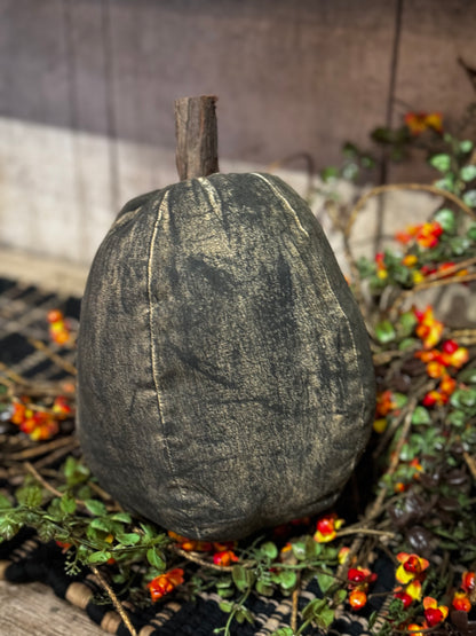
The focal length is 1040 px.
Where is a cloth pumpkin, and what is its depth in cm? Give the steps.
Pixel: (222, 359)
Endpoints: (208, 177), (232, 538)
Apparent span = √((232 - 208)² + (538 - 177)²) = 362 px
Real span ≈ 19.0 cm
Distance = focal length × real span / apparent span = 1040 × 19.0 / 362 = 54.6 cm
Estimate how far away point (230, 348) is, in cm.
53.7
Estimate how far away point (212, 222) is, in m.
0.55
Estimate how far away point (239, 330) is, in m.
0.54
